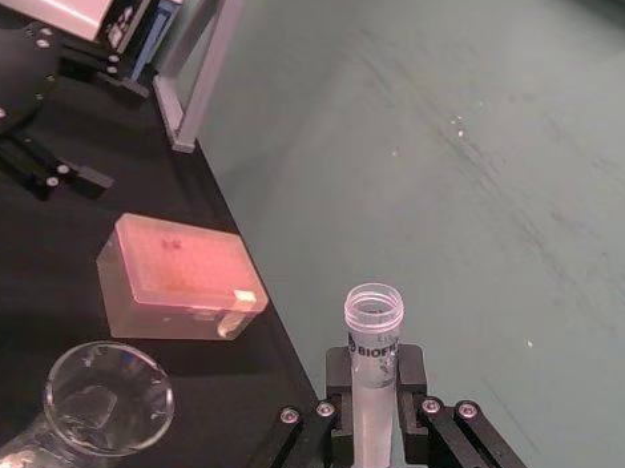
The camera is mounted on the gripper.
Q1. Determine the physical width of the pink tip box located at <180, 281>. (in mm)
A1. 127 mm

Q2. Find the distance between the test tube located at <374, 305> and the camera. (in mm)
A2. 147 mm

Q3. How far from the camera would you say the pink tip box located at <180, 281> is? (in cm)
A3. 39.5 cm

